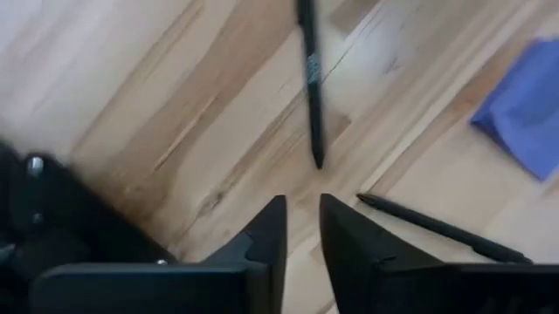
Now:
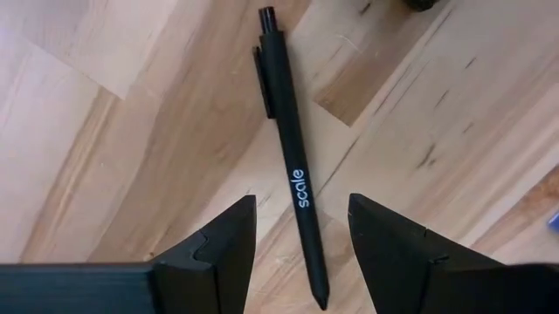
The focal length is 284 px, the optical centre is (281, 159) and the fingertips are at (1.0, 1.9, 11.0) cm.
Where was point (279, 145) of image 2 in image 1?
[301, 45]
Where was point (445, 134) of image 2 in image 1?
[403, 50]
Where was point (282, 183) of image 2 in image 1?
[299, 73]
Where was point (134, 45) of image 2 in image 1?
out of view
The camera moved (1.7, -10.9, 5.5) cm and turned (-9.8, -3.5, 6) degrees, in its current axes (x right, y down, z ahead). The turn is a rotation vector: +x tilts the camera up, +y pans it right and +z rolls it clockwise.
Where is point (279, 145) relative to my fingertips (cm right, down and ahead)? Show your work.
Same point in image 1: (301, 45)
Lens distortion: small
Without the rotation = (301, 45) rotated by (9.8, 3.5, -6) degrees = (305, -20)
Disparity in y = -20 - 145 = -165 px
Pixels from centre = -20 - 159 = -179 px
Depth = (focal length × move down - pixels from centre × move ahead) / disparity = (284 × (-10.9) - (-179) × 5.5) / (-165) = (-3095.6 - (-984.5)) / (-165) = -2111.1 / (-165) = 12.8 cm
Right of the camera = (x - centre x) × depth / focal length = (279 - 281) × 12.8 / 284 = -0.1 cm
Down from the camera = (y - centre y) × depth / focal length = (145 - 159) × 12.8 / 284 = -0.6 cm
Offset = (right, down, depth) - fingertips = (-0.1, -0.6, 12.8) - (1.0, 1.9, 11.0) = (-1.1, -2.5, 1.8) cm
Is that point where the fingertips would close? no
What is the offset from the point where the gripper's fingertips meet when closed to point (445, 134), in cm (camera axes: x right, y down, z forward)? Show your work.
Same point in image 1: (403, 50)
Lens distortion: small
Without the rotation = (403, 50) rotated by (9.8, 3.5, -6) degrees = (420, -30)
Disparity in y = -30 - 134 = -164 px
Pixels from centre = -30 - 159 = -189 px
Depth = (focal length × move down - pixels from centre × move ahead) / disparity = (284 × (-10.9) - (-189) × 5.5) / (-164) = (-3095.6 - (-1039.5)) / (-164) = -2056.1 / (-164) = 12.5 cm
Right of the camera = (x - centre x) × depth / focal length = (445 - 281) × 12.5 / 284 = 7.2 cm
Down from the camera = (y - centre y) × depth / focal length = (134 - 159) × 12.5 / 284 = -1.1 cm
Offset = (right, down, depth) - fingertips = (7.2, -1.1, 12.5) - (1.0, 1.9, 11.0) = (6.2, -3.0, 1.5) cm
Is that point where the fingertips would close? no
